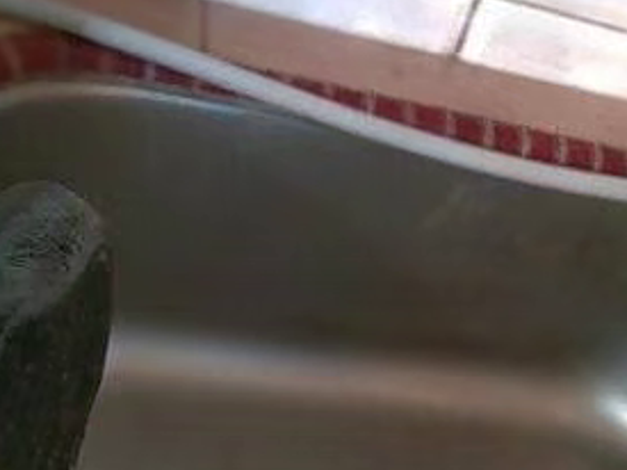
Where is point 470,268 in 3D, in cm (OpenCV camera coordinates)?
(7.5, 1.6, 43.5)

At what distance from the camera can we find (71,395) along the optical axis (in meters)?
0.085

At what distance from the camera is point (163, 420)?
421mm

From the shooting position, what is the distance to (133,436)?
40.9cm

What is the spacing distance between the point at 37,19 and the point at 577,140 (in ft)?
0.816

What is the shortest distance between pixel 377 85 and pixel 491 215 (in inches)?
3.09

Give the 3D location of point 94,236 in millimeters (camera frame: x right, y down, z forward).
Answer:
(-22, 0, 92)

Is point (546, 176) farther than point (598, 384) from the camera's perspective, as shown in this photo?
No

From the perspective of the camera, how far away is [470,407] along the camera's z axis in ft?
1.569

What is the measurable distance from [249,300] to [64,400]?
34.7 cm

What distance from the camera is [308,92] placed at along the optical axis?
0.385 m

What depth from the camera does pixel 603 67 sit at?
0.485m

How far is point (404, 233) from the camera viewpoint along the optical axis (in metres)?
0.417

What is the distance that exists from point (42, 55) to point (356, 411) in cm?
22.6

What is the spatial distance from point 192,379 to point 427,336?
0.118 m

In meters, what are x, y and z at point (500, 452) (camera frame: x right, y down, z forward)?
(0.095, 0.111, 0.468)

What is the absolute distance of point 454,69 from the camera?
45.7cm

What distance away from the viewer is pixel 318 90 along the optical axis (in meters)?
0.389

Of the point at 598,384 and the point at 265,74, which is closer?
the point at 265,74

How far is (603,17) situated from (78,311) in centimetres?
43.8
